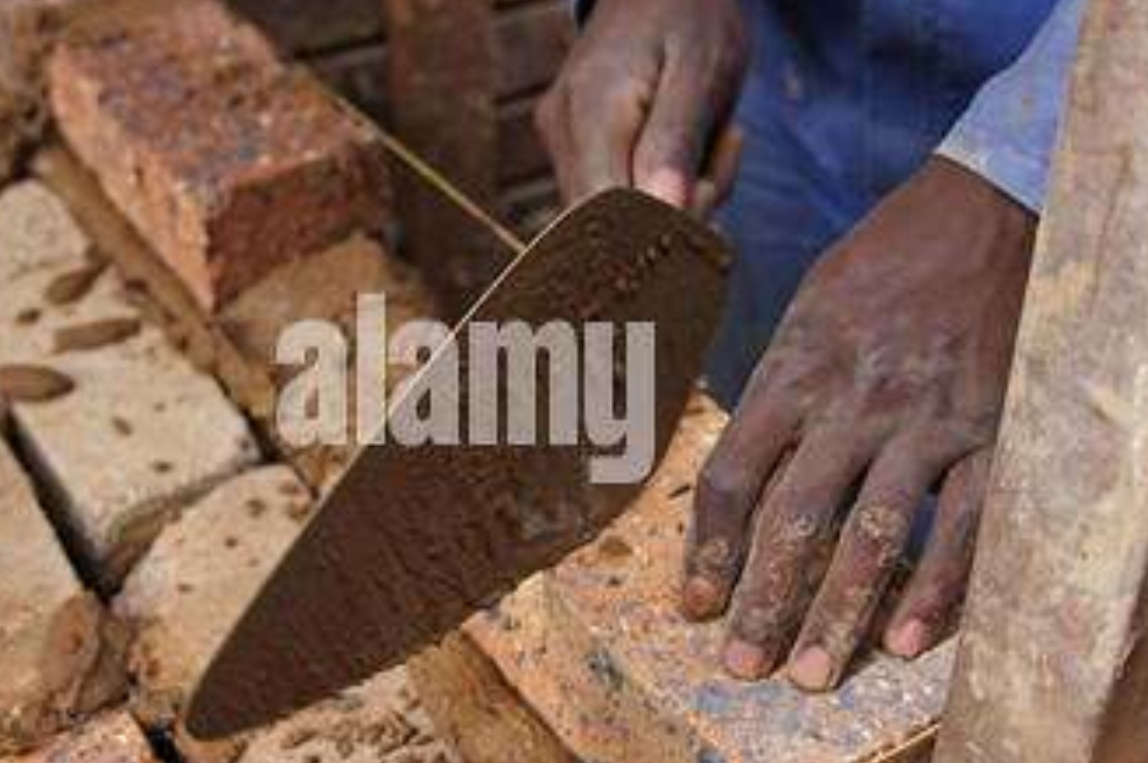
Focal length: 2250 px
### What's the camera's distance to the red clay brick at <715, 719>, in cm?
77.2

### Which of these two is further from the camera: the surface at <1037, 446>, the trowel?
trowel

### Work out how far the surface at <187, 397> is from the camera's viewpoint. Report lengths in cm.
99.2

